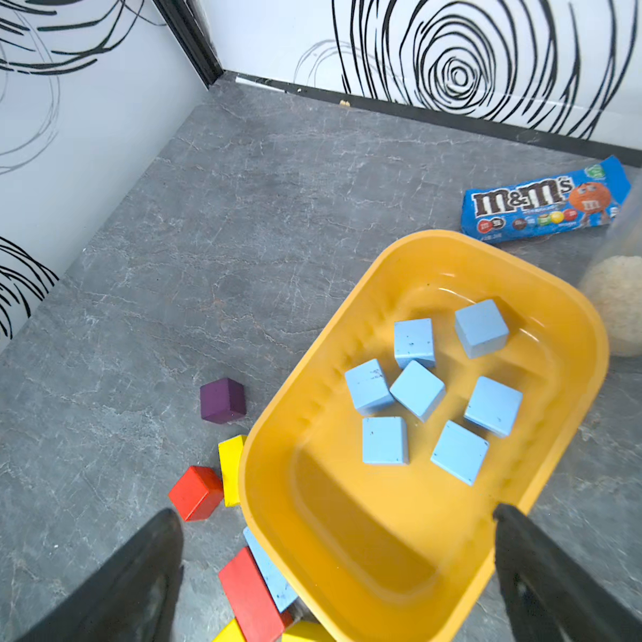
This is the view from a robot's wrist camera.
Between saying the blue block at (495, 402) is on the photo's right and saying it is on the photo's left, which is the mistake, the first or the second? the second
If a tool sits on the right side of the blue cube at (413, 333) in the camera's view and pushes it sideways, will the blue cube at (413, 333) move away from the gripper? no
